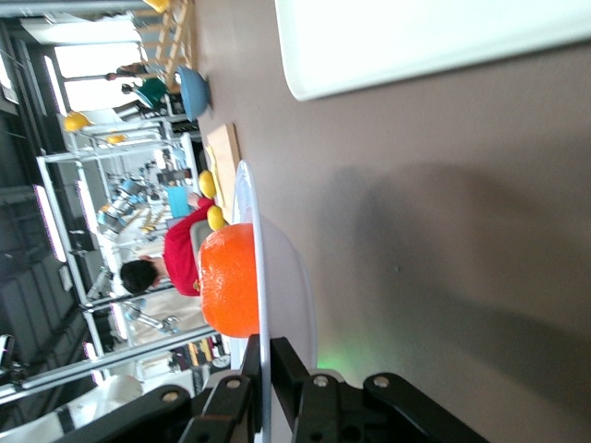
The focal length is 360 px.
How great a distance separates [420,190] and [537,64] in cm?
9.4

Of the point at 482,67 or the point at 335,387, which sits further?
the point at 482,67

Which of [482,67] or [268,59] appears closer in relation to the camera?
[482,67]

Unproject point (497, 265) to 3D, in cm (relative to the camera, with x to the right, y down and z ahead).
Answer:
(9.9, 2.1, 17.7)

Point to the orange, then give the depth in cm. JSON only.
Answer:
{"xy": [227, 280], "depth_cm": 20.9}

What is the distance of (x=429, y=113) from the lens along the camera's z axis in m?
0.198

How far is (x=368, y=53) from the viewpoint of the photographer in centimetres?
23.0

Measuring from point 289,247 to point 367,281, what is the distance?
141 mm

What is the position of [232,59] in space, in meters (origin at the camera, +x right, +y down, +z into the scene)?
(-0.110, -0.275, 0.599)

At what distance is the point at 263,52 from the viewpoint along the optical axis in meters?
0.437

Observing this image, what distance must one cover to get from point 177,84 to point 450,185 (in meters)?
1.032

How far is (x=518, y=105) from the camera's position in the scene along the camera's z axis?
0.487 feet

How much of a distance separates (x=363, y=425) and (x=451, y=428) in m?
0.023

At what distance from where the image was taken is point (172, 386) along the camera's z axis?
0.372 feet

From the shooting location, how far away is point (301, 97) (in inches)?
12.50

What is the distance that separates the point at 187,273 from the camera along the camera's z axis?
1926 millimetres

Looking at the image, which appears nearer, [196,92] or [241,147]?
[241,147]

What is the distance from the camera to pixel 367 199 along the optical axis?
0.281 meters
